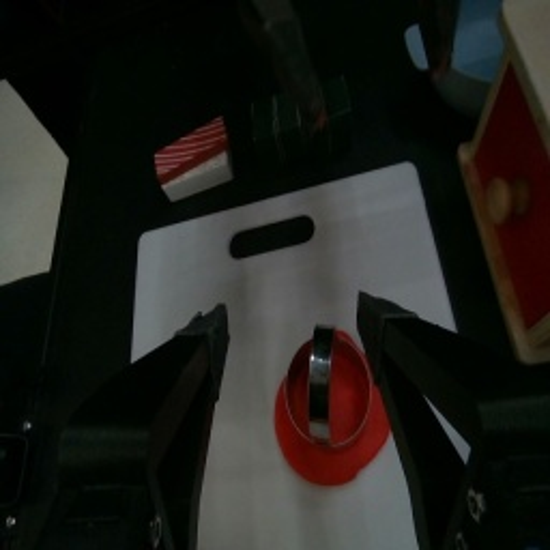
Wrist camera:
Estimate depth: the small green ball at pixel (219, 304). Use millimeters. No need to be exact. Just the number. not found
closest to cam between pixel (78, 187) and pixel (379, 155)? pixel (379, 155)
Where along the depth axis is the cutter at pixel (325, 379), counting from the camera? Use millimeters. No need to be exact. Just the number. 201
